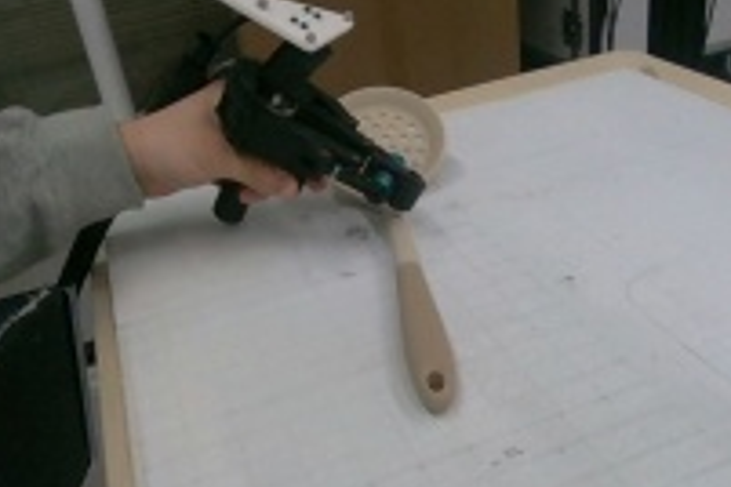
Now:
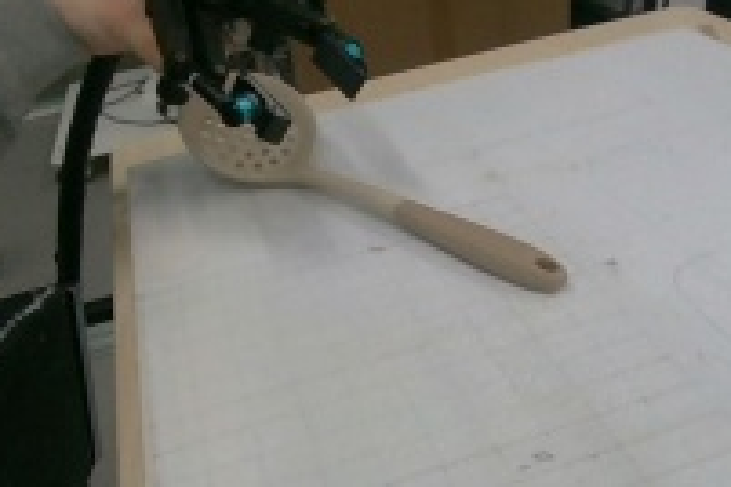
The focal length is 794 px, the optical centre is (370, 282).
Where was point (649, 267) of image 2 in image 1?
[603, 281]
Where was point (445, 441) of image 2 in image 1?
[422, 443]
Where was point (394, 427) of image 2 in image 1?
[373, 432]
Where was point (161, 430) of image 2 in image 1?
[150, 446]
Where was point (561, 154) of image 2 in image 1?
[518, 184]
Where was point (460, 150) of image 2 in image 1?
hidden
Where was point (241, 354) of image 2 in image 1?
[224, 373]
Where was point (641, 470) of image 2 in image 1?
[604, 459]
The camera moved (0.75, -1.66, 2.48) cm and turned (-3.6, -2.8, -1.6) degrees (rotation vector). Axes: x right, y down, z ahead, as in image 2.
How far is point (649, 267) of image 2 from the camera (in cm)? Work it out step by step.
Same point in image 1: (603, 281)
Lens distortion: small
With the camera's turn undone = (603, 281) rotated by (3.6, 2.8, 1.6) degrees = (647, 238)
Parallax in y = 238 - 267 = -29 px
Pixels from centre = 238 - 282 = -44 px
Depth = (focal length * move down - pixels from centre * move ahead) / parallax = (794 * (-1.66) - (-44) * 2.48) / (-29) = (-1318.04 - (-109.12)) / (-29) = -1208.92 / (-29) = 41.7 cm
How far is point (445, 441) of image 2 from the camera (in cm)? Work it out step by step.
Same point in image 1: (422, 443)
Lens distortion: small
With the camera's turn undone = (422, 443) rotated by (3.6, 2.8, 1.6) degrees = (457, 394)
Parallax in y = 394 - 441 = -47 px
Pixels from centre = 394 - 282 = 112 px
Depth = (focal length * move down - pixels from centre * move ahead) / parallax = (794 * (-1.66) - 112 * 2.48) / (-47) = (-1318.04 - 277.76) / (-47) = -1595.8 / (-47) = 34.0 cm
